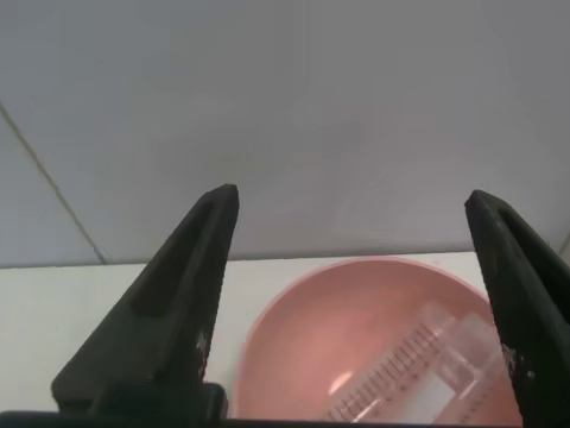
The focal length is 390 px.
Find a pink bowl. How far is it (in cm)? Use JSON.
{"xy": [339, 315], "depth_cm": 24.5}
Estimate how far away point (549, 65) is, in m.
0.218
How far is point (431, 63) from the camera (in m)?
0.214
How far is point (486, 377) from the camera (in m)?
0.212
